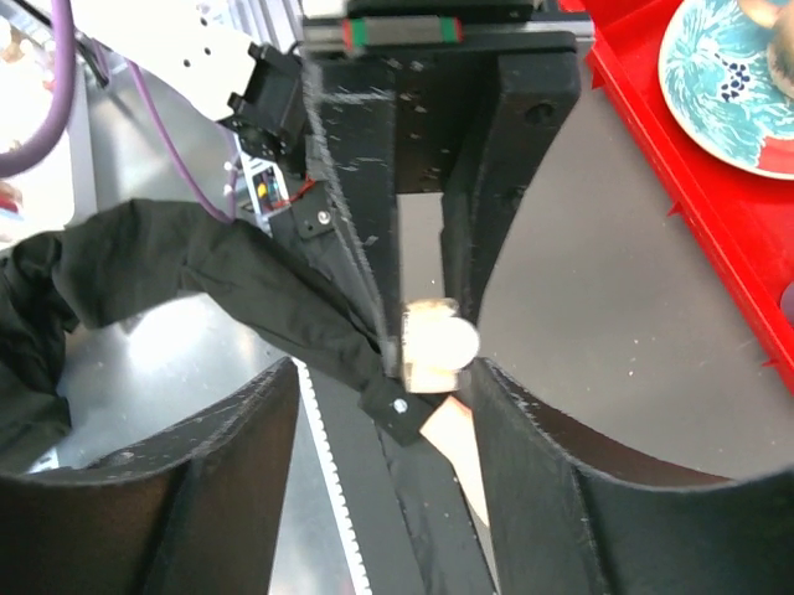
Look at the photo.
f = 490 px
Query: Is it true that the part of the patterned plate at pixel (721,93) is anywhere but the right half of the image?
Result: no
Query: If this photo were flipped left to right, which half would the part of the tray at pixel (737,211) appear in, right or left?
Result: left
